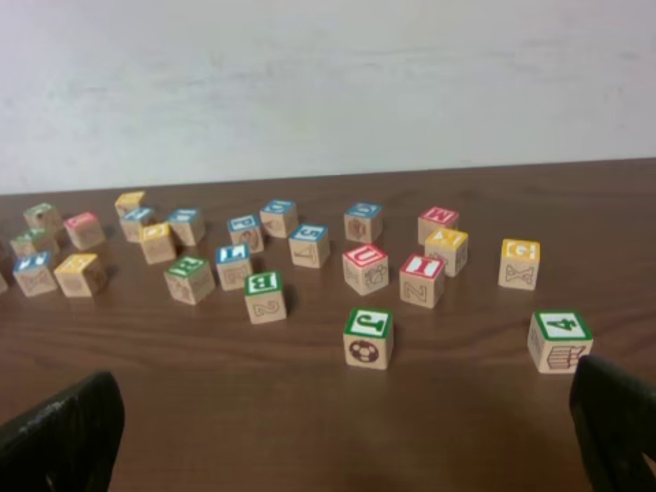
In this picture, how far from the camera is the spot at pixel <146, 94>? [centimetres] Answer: 59.0cm.
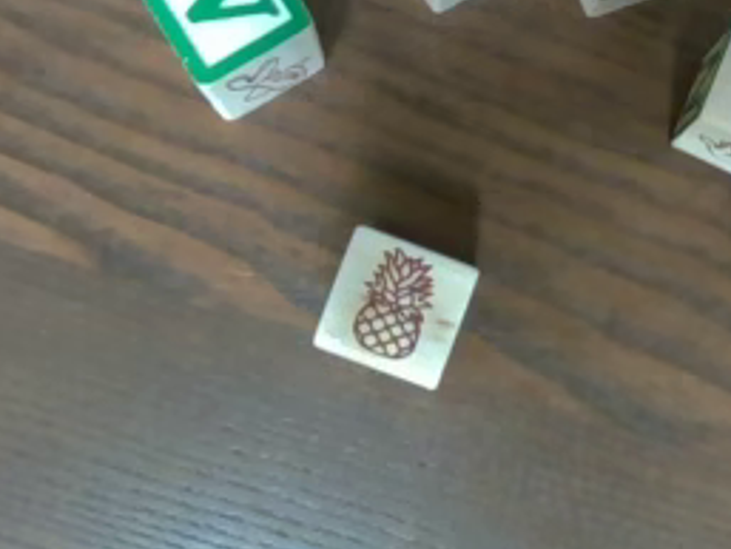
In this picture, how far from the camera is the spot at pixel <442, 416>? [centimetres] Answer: 23.8cm.
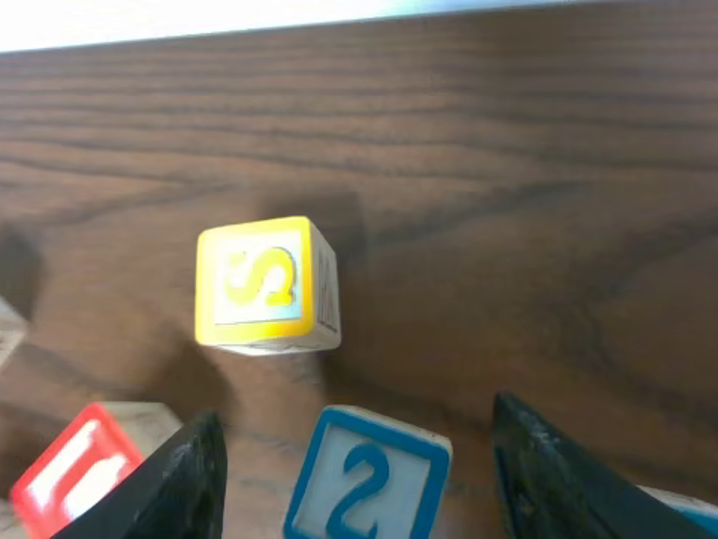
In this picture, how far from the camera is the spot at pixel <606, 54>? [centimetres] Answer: 15.4cm.
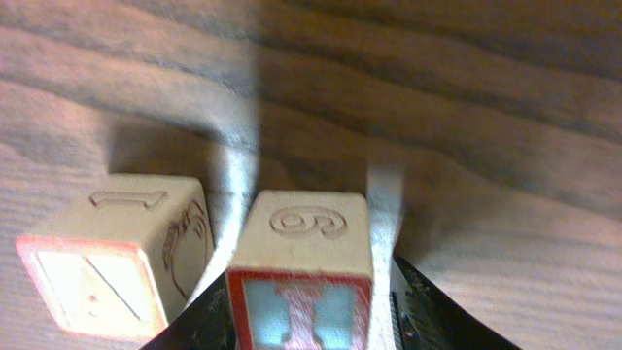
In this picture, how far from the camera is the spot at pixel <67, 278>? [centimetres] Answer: 6.9cm.
